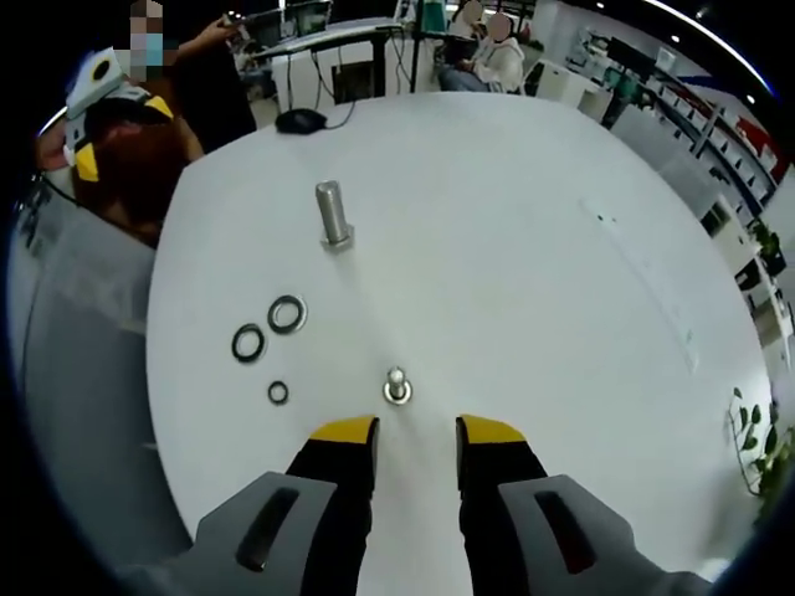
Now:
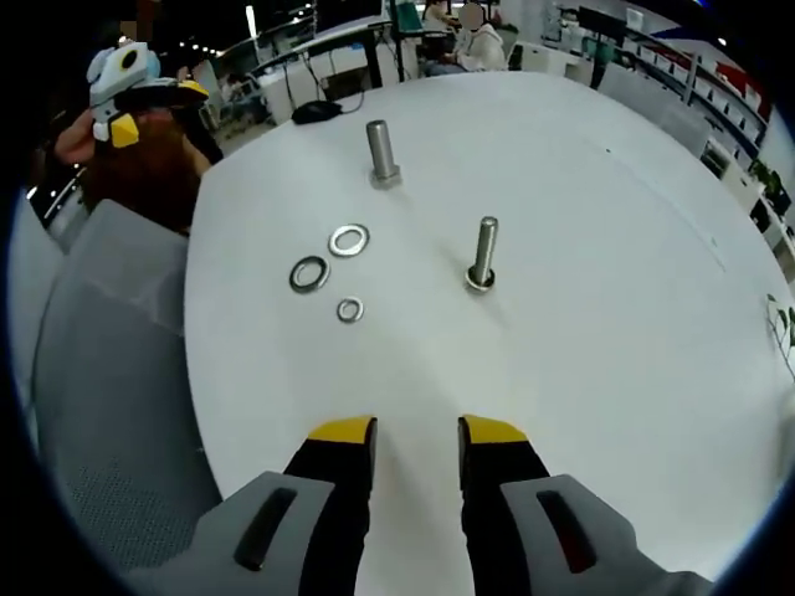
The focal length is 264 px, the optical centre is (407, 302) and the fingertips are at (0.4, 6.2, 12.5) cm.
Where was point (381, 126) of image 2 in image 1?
[333, 190]
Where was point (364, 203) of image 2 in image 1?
[310, 268]
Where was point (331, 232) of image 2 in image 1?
[272, 302]
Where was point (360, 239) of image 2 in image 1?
[300, 314]
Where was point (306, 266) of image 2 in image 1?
[246, 335]
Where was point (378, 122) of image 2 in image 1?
[330, 185]
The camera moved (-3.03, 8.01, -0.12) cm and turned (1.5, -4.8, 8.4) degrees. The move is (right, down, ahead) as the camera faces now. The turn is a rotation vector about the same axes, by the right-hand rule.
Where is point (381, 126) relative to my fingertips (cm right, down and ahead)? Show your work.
Match in image 1: (333, 190)
Lens distortion: too large to triangulate
Depth by eye: about 19.0 cm
Right of the camera: about -2.2 cm
Down from the camera: about -15.2 cm
Offset = (right, down, depth) - fingertips = (-2.2, -15.2, 19.0) - (0.4, 6.2, 12.5) = (-2.6, -21.4, 6.5) cm
Between the fingers? no
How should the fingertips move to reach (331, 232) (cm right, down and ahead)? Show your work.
Match in image 1: (272, 302)
Lens distortion: small
Corrected for the turn = (272, 302) rotated by (-1.5, 4.8, -8.4) degrees = (300, 326)
Disparity in y = 326 - 232 = 94 px
Pixels from centre = 326 - 302 = 24 px
Depth = (focal length * move down - pixels from centre * move ahead) / disparity = (264 * 8.01 - 24 * (-0.12)) / 94 = (2114.64 - (-2.88)) / 94 = 2117.52 / 94 = 22.5 cm
Right of the camera: about -6.8 cm
Down from the camera: about -6.2 cm
Offset = (right, down, depth) - fingertips = (-6.8, -6.2, 22.5) - (0.4, 6.2, 12.5) = (-7.2, -12.4, 10.0) cm
Between the fingers? no
